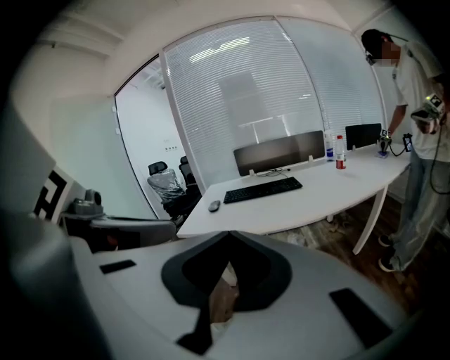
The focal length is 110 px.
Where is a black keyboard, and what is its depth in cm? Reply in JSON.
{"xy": [288, 184], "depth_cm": 54.1}
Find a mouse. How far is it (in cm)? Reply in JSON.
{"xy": [214, 205], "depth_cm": 58.9}
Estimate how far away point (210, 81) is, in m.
0.74
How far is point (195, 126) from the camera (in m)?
0.88
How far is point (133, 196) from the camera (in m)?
1.13
